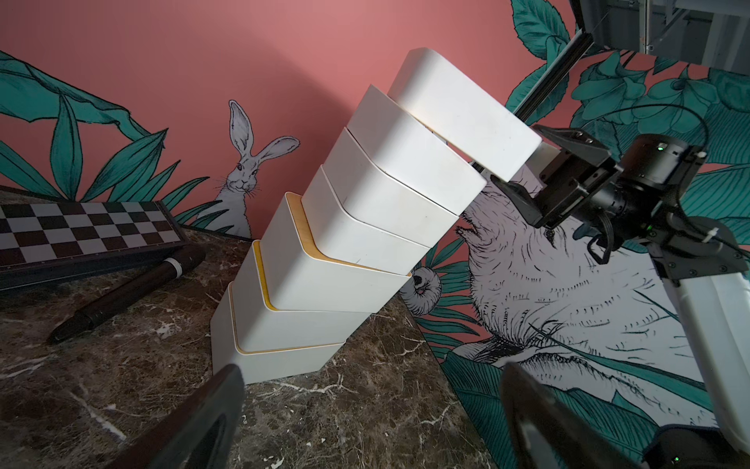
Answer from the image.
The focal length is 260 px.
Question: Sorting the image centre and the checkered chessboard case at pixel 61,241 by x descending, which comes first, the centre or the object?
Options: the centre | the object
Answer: the centre

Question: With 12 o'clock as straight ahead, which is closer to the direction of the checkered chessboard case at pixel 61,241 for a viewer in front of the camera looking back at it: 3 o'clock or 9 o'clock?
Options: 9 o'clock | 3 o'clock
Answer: 3 o'clock

